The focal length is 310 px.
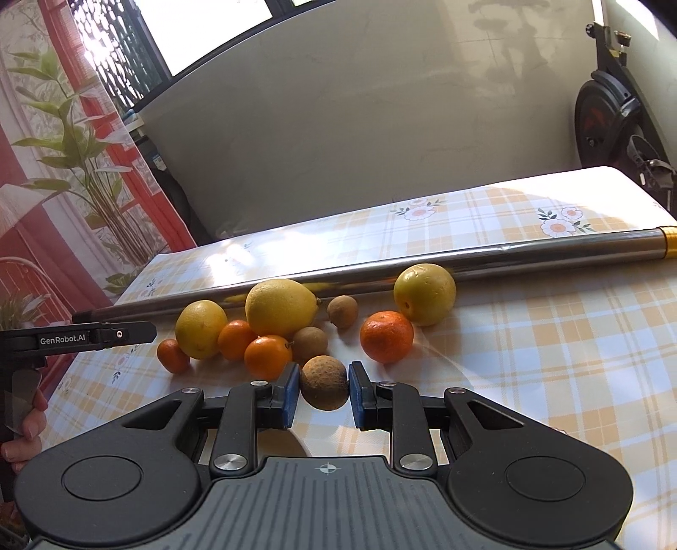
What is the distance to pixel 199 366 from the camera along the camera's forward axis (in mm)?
308

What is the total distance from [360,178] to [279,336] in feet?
4.165

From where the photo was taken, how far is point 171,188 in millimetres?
1522

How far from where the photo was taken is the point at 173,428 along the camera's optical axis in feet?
0.216

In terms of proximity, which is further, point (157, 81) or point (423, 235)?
point (157, 81)

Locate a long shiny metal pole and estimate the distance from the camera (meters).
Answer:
(508, 258), 0.226 meters

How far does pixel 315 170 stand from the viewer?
4.595 feet

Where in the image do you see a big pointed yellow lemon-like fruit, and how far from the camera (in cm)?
[280,307], 25.7 cm

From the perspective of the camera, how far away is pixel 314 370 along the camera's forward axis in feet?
0.417

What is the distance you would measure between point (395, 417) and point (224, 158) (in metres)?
1.648

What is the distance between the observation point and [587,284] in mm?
194

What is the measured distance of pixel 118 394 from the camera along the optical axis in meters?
0.322

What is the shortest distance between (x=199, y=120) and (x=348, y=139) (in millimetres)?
765

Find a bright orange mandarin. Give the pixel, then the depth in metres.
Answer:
(386, 336), 0.211 metres

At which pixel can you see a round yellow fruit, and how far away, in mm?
(424,294), 217 mm

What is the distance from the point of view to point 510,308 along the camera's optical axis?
21.7 centimetres

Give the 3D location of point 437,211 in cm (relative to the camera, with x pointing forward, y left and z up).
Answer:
(35.8, -13.7, 10.2)

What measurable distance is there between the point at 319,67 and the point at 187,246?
89.6 cm

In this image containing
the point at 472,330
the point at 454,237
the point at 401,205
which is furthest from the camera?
the point at 401,205

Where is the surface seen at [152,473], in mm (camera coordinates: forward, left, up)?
(48, 34, -35)

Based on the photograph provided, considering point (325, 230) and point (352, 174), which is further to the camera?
point (352, 174)
